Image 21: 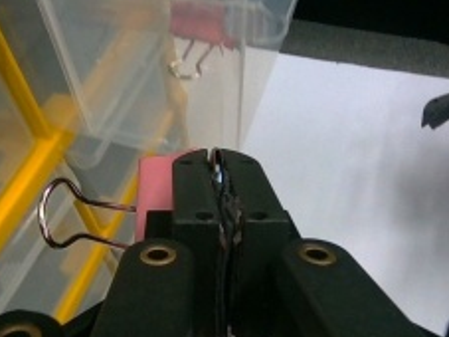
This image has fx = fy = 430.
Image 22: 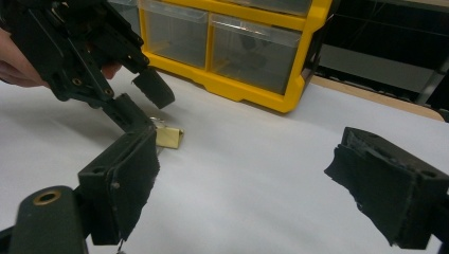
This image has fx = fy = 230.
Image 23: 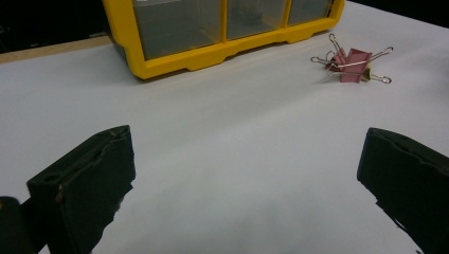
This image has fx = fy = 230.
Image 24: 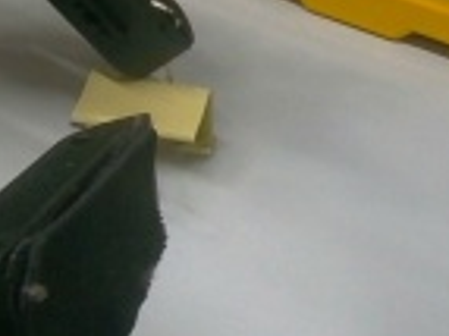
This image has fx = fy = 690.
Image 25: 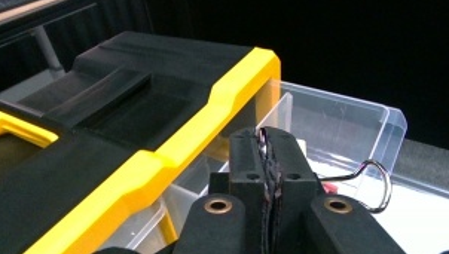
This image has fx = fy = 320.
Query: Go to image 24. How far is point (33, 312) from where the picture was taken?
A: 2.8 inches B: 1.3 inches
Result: A: 2.8 inches
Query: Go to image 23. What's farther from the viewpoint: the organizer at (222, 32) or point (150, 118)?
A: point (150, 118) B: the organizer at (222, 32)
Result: B: the organizer at (222, 32)
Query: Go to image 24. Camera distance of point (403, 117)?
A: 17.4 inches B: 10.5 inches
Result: B: 10.5 inches
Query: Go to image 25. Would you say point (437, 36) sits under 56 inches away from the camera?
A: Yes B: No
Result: A: Yes
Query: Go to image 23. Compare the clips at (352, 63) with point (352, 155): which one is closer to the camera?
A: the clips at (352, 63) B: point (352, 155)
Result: B: point (352, 155)
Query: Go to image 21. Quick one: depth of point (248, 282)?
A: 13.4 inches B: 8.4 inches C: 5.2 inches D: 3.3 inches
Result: D: 3.3 inches
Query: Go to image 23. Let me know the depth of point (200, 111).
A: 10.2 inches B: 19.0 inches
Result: A: 10.2 inches
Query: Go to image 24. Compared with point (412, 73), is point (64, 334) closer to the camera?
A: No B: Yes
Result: B: Yes
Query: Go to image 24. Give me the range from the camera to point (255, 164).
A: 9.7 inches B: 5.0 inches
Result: A: 9.7 inches
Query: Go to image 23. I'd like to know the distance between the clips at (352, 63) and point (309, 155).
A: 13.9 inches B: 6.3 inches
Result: B: 6.3 inches
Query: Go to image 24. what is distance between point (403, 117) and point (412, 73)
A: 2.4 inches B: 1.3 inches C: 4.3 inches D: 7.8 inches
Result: B: 1.3 inches
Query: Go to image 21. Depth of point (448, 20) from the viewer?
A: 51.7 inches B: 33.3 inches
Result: A: 51.7 inches
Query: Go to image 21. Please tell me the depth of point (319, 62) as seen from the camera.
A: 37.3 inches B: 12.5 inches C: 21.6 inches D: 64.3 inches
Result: C: 21.6 inches
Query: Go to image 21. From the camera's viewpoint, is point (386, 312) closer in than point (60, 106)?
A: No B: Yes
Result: B: Yes
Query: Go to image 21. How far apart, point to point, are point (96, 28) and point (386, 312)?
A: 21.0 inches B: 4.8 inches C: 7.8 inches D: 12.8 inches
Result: B: 4.8 inches
